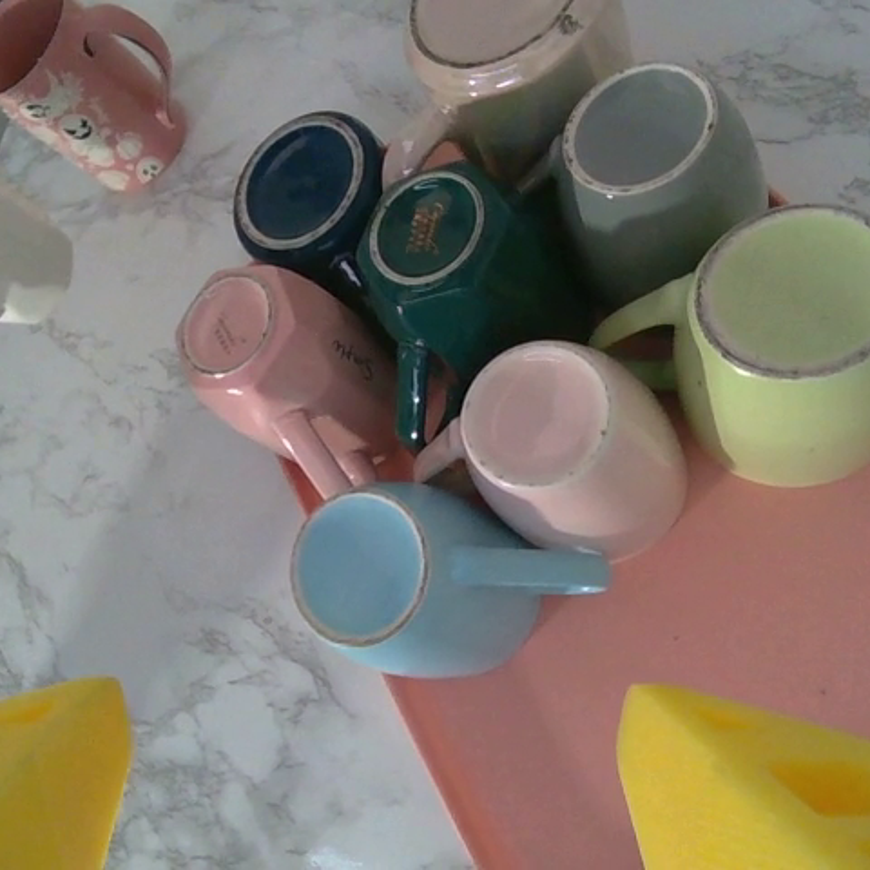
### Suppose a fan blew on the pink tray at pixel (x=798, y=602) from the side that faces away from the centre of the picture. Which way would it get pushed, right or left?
left

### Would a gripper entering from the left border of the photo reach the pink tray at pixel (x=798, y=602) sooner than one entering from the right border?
no

